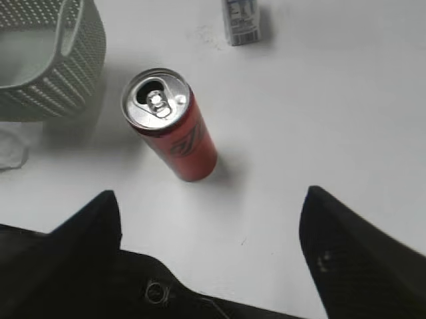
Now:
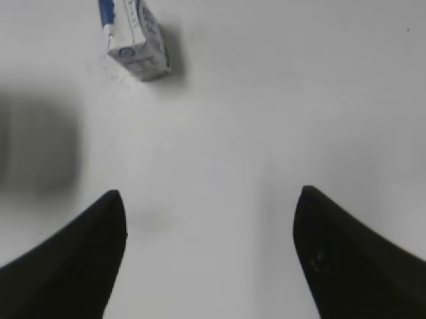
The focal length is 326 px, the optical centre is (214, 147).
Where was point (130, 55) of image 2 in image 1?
out of view
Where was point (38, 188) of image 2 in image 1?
[125, 125]
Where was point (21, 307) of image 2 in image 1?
on the gripper
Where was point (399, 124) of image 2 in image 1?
out of view
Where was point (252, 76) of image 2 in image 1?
[337, 43]
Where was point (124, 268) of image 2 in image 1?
[192, 204]
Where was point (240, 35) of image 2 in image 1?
[326, 12]
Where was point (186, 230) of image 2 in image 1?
[262, 172]
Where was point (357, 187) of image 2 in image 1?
out of view
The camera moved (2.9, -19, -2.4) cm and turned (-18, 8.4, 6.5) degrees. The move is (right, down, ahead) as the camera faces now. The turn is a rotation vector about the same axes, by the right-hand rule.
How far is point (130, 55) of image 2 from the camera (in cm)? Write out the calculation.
In image 1: out of view, so can't triangulate
Estimated depth ~ 31.3 cm
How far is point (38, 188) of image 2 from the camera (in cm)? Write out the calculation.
In image 1: (125, 125)
Lens distortion: small
With the camera's turn undone = (125, 125) rotated by (18, -8.4, -6.5) degrees = (54, 27)
Disparity in y = 27 - 188 = -161 px
Pixels from centre = 27 - 147 = -120 px
Depth = (focal length * move down - pixels from centre * move ahead) / disparity = (326 * (-19) - (-120) * (-2.4)) / (-161) = (-6194 - 288) / (-161) = -6482 / (-161) = 40.3 cm
